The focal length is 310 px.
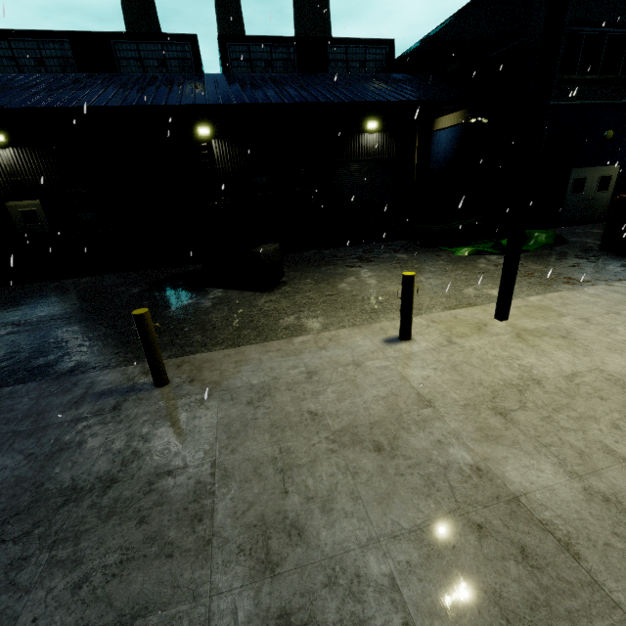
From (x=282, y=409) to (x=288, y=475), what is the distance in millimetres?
1006

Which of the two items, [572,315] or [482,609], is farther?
[572,315]

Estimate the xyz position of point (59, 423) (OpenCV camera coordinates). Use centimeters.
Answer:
(-329, 143, 406)

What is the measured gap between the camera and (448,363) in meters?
4.73

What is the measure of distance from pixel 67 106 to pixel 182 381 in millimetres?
11440

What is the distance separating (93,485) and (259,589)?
2048 mm

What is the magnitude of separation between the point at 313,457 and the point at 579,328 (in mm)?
5297

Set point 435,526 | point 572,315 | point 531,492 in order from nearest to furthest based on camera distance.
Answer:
point 435,526
point 531,492
point 572,315

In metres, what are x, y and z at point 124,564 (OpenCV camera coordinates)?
(-1.47, 1.97, 2.45)

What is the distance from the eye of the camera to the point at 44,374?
18.1 feet

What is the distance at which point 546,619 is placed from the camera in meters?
1.99

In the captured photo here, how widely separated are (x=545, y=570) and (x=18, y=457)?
17.0ft

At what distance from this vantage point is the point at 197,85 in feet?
44.3

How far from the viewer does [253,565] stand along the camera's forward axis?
7.82 feet

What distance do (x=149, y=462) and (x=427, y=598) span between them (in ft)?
9.36

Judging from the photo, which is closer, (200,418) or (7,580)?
(7,580)

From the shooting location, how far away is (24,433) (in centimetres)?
391

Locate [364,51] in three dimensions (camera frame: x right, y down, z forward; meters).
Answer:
(3.24, -16.48, 19.72)

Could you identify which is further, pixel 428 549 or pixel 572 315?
pixel 572 315

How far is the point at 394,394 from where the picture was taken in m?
4.14

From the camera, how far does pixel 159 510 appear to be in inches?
112

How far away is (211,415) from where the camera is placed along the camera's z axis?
4.00 metres

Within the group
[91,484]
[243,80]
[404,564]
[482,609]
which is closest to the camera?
[482,609]
